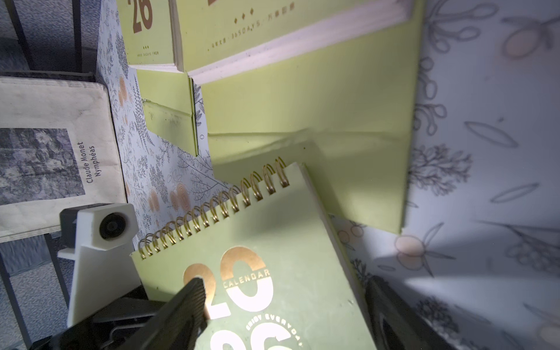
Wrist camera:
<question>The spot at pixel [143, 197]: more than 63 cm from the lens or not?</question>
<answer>no</answer>
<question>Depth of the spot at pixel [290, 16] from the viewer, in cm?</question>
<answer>around 8 cm</answer>
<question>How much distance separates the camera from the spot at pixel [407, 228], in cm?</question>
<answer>around 8 cm</answer>
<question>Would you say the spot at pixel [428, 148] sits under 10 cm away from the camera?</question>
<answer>yes</answer>
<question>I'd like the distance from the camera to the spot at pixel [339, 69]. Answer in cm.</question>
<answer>around 8 cm</answer>
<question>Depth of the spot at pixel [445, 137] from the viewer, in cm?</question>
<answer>around 7 cm</answer>
